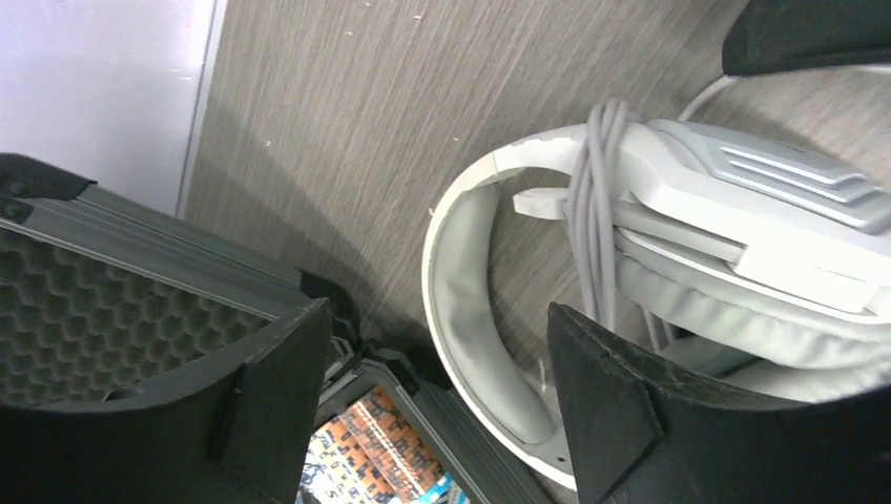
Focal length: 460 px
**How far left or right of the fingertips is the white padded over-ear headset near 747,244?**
The sideways correction needed to align the end effector with the white padded over-ear headset near 747,244 is 0.086 m right.

